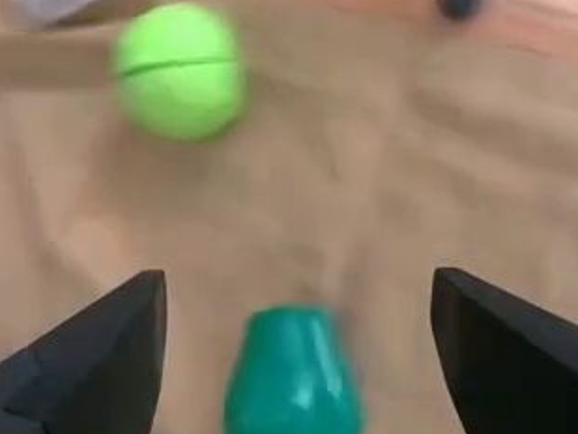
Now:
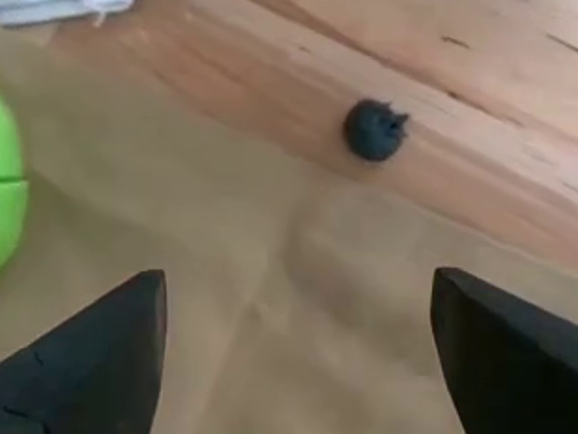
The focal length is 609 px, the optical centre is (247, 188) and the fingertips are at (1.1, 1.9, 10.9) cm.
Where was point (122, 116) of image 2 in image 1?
[295, 21]
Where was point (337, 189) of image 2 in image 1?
[439, 46]
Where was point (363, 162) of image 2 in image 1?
[455, 23]
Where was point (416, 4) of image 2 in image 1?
out of view
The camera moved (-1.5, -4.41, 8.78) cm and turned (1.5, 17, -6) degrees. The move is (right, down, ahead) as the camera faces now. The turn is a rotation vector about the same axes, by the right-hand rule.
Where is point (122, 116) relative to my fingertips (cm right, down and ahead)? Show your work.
Match in image 1: (295, 21)
Lens distortion: small
Corrected for the turn = (295, 21) rotated by (-1.5, -17, 6) degrees = (130, 32)
Shift in y = 32 − 116 = -84 px
Pixels from centre = 32 − 188 = -156 px
Depth = (focal length × move down − pixels from centre × move ahead) / shift = (609 × (-4.41) − (-156) × 8.78) / (-84) = (-2685.69 − (-1369.68)) / (-84) = -1316.01 / (-84) = 15.7 cm
Right of the camera = (x − centre x) × depth / focal length = (122 − 247) × 15.7 / 609 = -3.2 cm
Down from the camera = (y − centre y) × depth / focal length = (116 − 188) × 15.7 / 609 = -1.9 cm
Offset = (right, down, depth) − fingertips = (-3.2, -1.9, 15.7) − (1.1, 1.9, 10.9) = (-4.3, -3.8, 4.8) cm
Would the fingertips close on that exact spot? no
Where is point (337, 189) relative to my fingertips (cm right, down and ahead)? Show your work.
Match in image 1: (439, 46)
Lens distortion: small
Corrected for the turn = (439, 46) rotated by (-1.5, -17, 6) degrees = (264, 80)
Shift in y = 80 − 189 = -109 px
Pixels from centre = 80 − 188 = -108 px
Depth = (focal length × move down − pixels from centre × move ahead) / shift = (609 × (-4.41) − (-108) × 8.78) / (-109) = (-2685.69 − (-948.24)) / (-109) = -1737.45 / (-109) = 15.9 cm
Right of the camera = (x − centre x) × depth / focal length = (337 − 247) × 15.9 / 609 = 2.3 cm
Down from the camera = (y − centre y) × depth / focal length = (189 − 188) × 15.9 / 609 = 0.0 cm
Offset = (right, down, depth) − fingertips = (2.3, 0.0, 15.9) − (1.1, 1.9, 10.9) = (1.2, -1.9, 5.0) cm
Would the fingertips close on that exact spot? no
